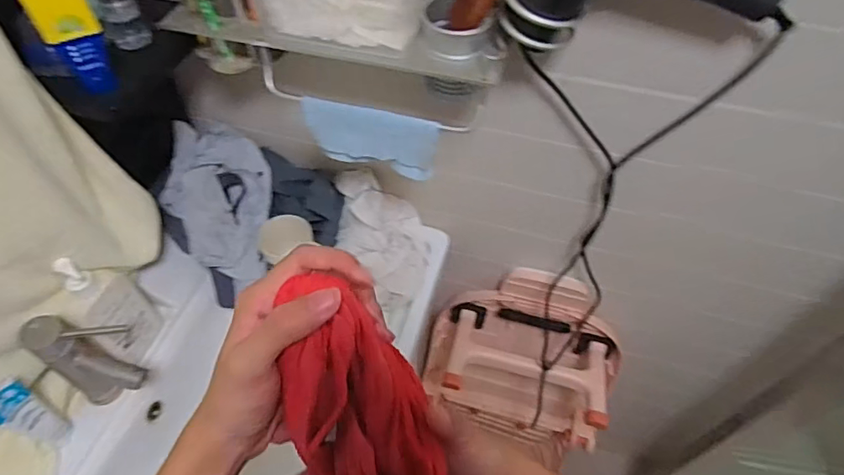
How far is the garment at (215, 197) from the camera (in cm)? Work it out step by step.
Edge pixels: (249, 138), (235, 296)
Real span ~ 25.5 cm
Apparent span = sqrt((249 - 235)**2 + (296 - 138)**2) = 159 px
Focal length ~ 520 px
Distance from the camera = focal length * real span / apparent span = 520 * 25.5 / 159 = 83.4 cm
